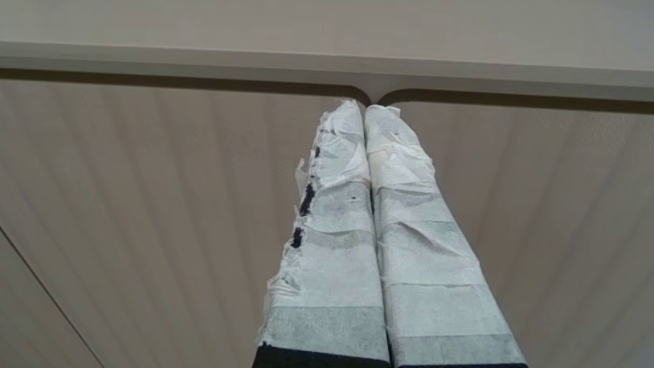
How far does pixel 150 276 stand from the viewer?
645 mm

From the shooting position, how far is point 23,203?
0.560 meters

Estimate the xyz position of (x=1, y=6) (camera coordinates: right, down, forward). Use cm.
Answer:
(-28.1, -15.3, 43.5)

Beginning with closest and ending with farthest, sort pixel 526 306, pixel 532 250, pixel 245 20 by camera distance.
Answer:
pixel 245 20, pixel 532 250, pixel 526 306

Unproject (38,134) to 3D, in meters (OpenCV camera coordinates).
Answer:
(-0.266, -0.046, 0.473)

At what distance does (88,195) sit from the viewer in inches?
21.06

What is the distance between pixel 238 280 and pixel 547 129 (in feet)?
1.274

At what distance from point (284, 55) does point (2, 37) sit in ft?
0.744

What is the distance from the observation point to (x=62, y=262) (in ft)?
2.121

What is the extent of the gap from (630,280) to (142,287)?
56.2 centimetres

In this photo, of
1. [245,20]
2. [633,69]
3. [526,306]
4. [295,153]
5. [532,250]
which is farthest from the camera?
[526,306]

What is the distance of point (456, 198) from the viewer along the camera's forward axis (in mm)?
478

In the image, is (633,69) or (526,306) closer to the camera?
(633,69)

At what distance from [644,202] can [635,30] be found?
151mm

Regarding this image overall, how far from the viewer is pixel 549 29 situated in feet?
1.319

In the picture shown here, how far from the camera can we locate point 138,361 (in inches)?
34.20

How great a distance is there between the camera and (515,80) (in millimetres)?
381

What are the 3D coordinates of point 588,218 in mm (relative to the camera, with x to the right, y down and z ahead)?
(238, 31, 481)

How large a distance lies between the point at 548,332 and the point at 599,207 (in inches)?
9.20

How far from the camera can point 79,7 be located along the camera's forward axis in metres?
0.431

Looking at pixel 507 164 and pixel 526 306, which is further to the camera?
pixel 526 306

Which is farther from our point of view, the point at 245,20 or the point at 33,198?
the point at 33,198

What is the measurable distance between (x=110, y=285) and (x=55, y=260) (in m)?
0.075
